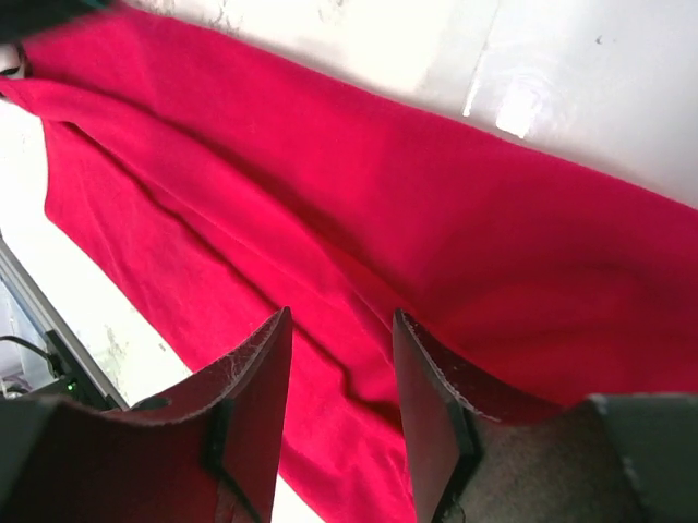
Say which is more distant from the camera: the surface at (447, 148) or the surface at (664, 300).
The surface at (447, 148).

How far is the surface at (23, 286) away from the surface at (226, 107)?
Approximately 570 mm.

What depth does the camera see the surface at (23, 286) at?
Approximately 588 mm.

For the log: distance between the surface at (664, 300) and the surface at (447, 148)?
Approximately 70 mm.

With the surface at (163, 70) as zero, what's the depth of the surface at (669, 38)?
Approximately -119 mm.

